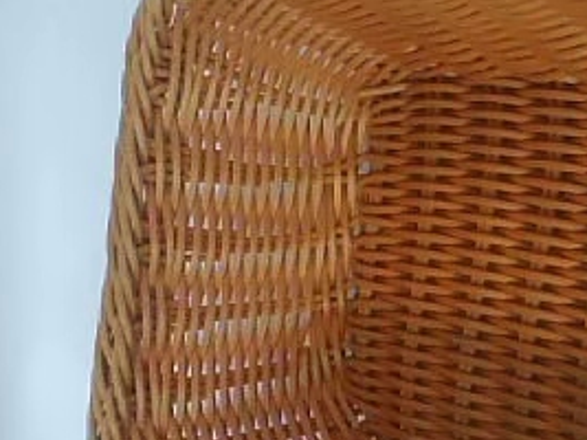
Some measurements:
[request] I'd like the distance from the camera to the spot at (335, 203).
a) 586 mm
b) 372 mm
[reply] b) 372 mm
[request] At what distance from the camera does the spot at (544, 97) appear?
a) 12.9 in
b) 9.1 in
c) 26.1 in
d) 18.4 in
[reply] a) 12.9 in
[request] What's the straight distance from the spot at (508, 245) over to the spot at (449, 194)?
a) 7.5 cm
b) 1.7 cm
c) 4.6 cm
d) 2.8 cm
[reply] d) 2.8 cm
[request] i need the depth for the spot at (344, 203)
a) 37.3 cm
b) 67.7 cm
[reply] a) 37.3 cm
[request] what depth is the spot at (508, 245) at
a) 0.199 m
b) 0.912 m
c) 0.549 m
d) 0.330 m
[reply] d) 0.330 m
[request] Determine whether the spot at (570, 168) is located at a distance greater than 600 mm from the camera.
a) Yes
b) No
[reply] b) No
